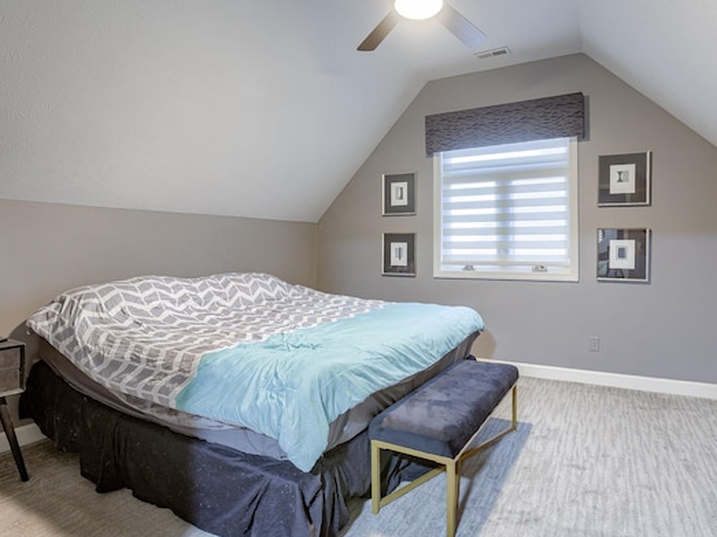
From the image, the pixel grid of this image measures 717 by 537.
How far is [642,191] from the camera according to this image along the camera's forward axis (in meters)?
3.43

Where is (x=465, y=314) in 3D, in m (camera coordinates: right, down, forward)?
(0.75, 0.32, 3.06)

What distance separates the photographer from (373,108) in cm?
420

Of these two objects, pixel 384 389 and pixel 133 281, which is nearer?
pixel 384 389

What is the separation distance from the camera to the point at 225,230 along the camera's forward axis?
4.14m

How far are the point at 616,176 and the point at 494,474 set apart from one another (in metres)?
2.64

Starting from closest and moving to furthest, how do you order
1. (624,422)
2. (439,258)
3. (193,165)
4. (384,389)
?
(384,389)
(624,422)
(193,165)
(439,258)

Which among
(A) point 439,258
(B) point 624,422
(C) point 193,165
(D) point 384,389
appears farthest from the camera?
(A) point 439,258

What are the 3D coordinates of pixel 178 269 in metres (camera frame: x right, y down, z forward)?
(-1.46, 0.00, 3.74)

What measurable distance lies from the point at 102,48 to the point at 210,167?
1222mm

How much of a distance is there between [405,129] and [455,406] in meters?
3.26

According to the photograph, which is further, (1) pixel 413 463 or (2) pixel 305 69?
(2) pixel 305 69

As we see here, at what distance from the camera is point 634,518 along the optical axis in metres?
1.89

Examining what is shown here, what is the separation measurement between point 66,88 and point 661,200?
410 centimetres

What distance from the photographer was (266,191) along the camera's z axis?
13.8ft

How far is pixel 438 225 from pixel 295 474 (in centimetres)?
312

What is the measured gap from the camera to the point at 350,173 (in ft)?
15.8

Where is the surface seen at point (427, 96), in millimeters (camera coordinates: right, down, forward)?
(697, -1733, 4390)

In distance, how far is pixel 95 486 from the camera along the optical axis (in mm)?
2322

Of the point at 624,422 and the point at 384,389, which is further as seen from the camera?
the point at 624,422

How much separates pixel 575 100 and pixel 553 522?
319cm

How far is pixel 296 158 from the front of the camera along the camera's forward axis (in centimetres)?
411

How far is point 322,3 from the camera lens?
2.96 m
